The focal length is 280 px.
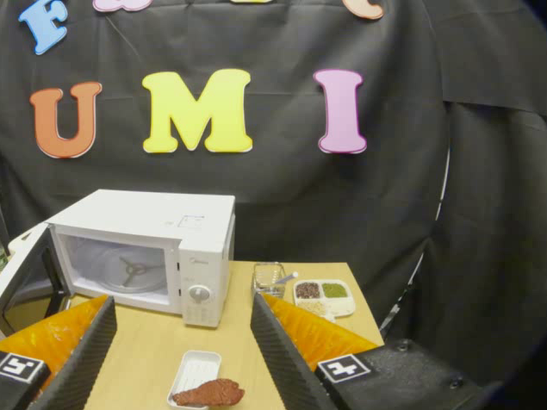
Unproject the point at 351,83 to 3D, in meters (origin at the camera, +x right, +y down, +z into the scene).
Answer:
(0.282, -0.420, 0.789)

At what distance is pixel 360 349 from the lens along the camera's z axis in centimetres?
9.8

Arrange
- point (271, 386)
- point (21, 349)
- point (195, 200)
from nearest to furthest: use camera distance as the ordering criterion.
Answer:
point (21, 349) → point (271, 386) → point (195, 200)

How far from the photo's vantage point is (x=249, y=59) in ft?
2.519

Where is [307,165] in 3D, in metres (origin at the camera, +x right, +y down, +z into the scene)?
(0.114, -0.137, 0.867)

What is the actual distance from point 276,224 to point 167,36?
0.809 meters

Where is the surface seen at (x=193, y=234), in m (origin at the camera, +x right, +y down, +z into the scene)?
(-0.146, 0.064, 0.490)

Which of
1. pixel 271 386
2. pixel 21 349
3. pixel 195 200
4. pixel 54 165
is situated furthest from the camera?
pixel 54 165

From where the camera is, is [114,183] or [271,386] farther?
[114,183]

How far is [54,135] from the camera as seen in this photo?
728 millimetres

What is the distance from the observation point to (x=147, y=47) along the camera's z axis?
0.705m

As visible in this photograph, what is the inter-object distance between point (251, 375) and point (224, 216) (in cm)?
37.8

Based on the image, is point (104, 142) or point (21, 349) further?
point (104, 142)

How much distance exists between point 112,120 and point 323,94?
70.4cm

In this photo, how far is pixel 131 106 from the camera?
75.1 cm

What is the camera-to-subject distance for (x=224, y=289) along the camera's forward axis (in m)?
0.551

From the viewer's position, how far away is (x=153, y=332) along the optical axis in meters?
0.483

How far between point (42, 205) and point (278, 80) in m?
1.038

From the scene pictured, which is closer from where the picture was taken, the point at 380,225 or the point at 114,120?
the point at 114,120

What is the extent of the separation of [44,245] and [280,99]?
79.6 cm

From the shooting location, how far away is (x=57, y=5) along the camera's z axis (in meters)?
0.531

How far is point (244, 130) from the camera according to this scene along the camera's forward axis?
834mm

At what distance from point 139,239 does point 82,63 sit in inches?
30.60
